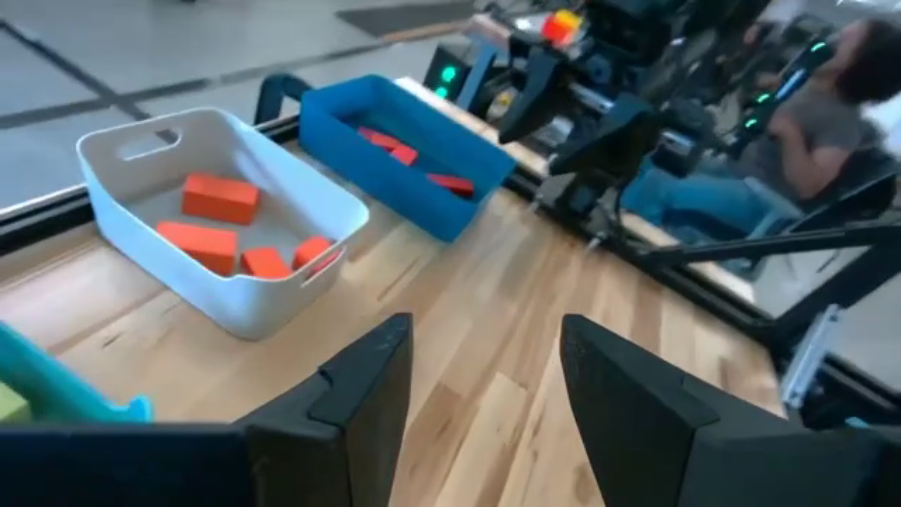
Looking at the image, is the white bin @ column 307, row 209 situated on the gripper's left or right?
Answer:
left
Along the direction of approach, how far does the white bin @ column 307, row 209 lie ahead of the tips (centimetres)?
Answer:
approx. 33.1cm
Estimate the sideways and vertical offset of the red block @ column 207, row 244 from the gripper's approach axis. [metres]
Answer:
left 0.213m, down 0.061m
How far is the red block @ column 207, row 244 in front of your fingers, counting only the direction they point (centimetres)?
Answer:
approx. 25.7cm
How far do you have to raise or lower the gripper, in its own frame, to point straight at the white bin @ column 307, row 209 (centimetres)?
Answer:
down 5.0cm
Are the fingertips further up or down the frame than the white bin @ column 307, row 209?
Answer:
down
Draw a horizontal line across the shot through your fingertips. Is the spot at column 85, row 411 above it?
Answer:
no
